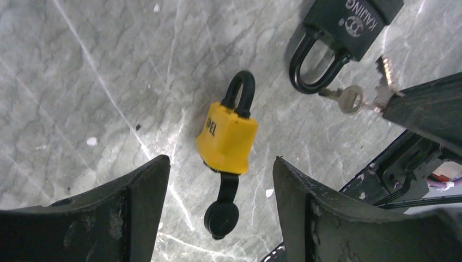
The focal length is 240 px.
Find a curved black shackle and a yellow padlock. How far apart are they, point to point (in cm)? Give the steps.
Curved black shackle: at (243, 79), depth ≈ 15.0 cm
Yellow padlock: at (226, 136), depth ≈ 14.1 cm
Difference in the image plane ≈ 3.8 cm
Depth difference = 15.0 − 14.1 = 0.9 cm
Distance = √(difference in the image plane² + depth difference²) = √(3.8² + 0.9²) = 3.9 cm
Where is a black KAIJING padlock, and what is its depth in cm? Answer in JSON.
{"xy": [345, 23], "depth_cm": 15.5}
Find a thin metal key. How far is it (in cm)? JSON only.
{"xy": [348, 96], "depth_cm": 14.9}
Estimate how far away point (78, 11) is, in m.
0.13
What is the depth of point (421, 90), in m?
0.11
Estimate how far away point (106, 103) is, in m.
0.15
